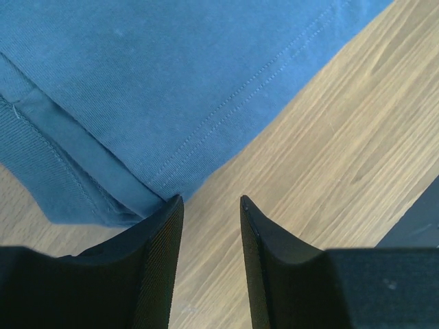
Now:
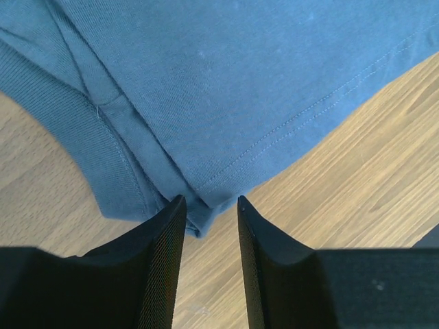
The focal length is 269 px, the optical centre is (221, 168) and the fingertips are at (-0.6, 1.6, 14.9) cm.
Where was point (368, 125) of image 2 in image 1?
[331, 91]
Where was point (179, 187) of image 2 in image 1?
[127, 182]
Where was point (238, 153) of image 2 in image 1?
[184, 135]
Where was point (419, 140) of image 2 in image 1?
[391, 102]
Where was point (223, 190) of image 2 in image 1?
[179, 180]
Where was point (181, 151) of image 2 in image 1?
[120, 143]
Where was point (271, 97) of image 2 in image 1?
[210, 71]
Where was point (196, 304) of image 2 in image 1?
[180, 303]
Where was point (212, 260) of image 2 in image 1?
[187, 254]
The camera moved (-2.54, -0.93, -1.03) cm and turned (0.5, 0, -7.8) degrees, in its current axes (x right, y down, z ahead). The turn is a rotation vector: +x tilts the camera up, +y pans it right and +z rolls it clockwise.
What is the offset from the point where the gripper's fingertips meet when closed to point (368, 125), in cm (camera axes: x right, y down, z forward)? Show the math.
In image 1: (331, 91)
Lens distortion: small
With the camera's turn undone = (331, 91) rotated by (-0.5, 0, 7.8) degrees = (340, 109)
Shift in x = 340 − 368 = -28 px
Pixels from centre = 340 − 221 = 119 px
Depth = (focal length × move right − pixels from centre × move ahead) / shift = (269 × (-2.54) − 119 × (-1.03)) / (-28) = (-683.26 − (-122.57)) / (-28) = -560.69 / (-28) = 20.0 cm
Right of the camera = (x − centre x) × depth / focal length = (368 − 221) × 20.0 / 269 = 10.9 cm
Down from the camera = (y − centre y) × depth / focal length = (125 − 168) × 20.0 / 269 = -3.2 cm
Offset = (right, down, depth) − fingertips = (10.9, -3.2, 20.0) − (-0.6, 1.6, 14.9) = (11.5, -4.8, 5.1) cm
Between the fingers? no
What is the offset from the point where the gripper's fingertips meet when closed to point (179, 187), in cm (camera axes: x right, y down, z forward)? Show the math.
In image 1: (127, 182)
Lens distortion: small
With the camera's turn undone = (127, 182) rotated by (-0.5, 0, 7.8) degrees = (126, 171)
Shift in x = 126 − 179 = -53 px
Pixels from centre = 126 − 221 = -95 px
Depth = (focal length × move right − pixels from centre × move ahead) / shift = (269 × (-2.54) − (-95) × (-1.03)) / (-53) = (-683.26 − 97.85) / (-53) = -781.11 / (-53) = 14.7 cm
Right of the camera = (x − centre x) × depth / focal length = (179 − 221) × 14.7 / 269 = -2.3 cm
Down from the camera = (y − centre y) × depth / focal length = (187 − 168) × 14.7 / 269 = 1.0 cm
Offset = (right, down, depth) − fingertips = (-2.3, 1.0, 14.7) − (-0.6, 1.6, 14.9) = (-1.7, -0.6, -0.2) cm
Between the fingers? yes
